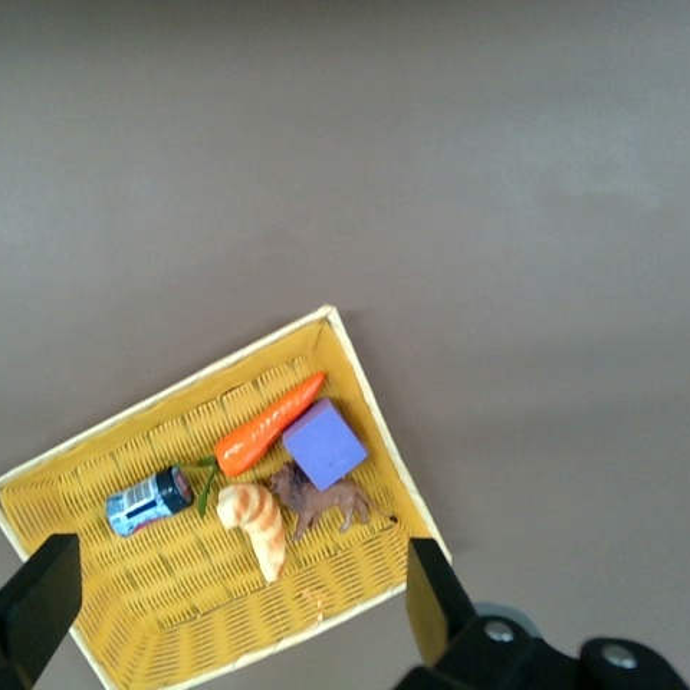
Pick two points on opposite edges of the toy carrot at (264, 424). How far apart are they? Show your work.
Real size ≈ 16.1 cm
Edges: (207, 482), (315, 374)
Apparent size = √((315 - 207)² + (482 - 374)²) = 153 px
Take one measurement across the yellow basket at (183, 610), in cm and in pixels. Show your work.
Real size ≈ 29.0 cm
Edges: (155, 396), (285, 647)
Apparent size = √((285 - 155)² + (647 - 396)²) = 283 px
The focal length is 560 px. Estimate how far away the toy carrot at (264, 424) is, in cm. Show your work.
Depth = focal length · real size / apparent size = 560 · 16.1 / 153 = 58.9 cm
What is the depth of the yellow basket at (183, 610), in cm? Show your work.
Depth = focal length · real size / apparent size = 560 · 29.0 / 283 = 57.4 cm
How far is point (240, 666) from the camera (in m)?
0.570
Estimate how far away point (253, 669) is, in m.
0.633
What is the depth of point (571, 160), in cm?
55.3
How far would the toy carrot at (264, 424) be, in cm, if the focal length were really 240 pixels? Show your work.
Depth = focal length · real size / apparent size = 240 · 16.1 / 153 = 25.3 cm
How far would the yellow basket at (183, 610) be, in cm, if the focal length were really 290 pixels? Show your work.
Depth = focal length · real size / apparent size = 290 · 29.0 / 283 = 29.7 cm
